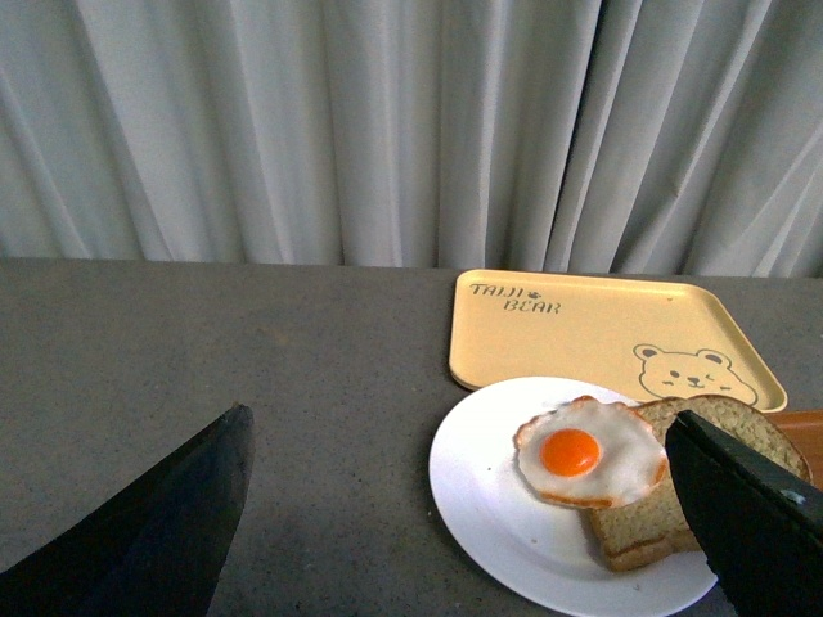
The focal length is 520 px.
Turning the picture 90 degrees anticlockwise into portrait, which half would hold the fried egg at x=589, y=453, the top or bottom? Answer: top
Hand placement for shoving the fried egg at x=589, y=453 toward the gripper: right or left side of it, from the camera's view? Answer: right
